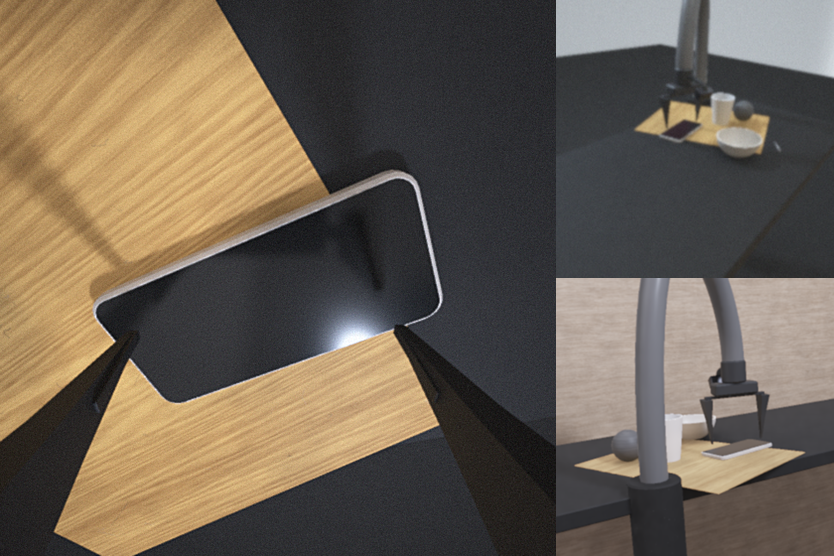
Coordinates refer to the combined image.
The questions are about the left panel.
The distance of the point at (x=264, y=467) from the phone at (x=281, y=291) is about 137 millimeters.
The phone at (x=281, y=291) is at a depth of 139 millimeters.
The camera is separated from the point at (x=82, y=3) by 99 millimeters.
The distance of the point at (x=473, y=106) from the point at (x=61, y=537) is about 2315 millimeters.
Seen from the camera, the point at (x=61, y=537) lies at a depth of 1591 millimeters.
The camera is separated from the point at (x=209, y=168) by 122 millimeters.
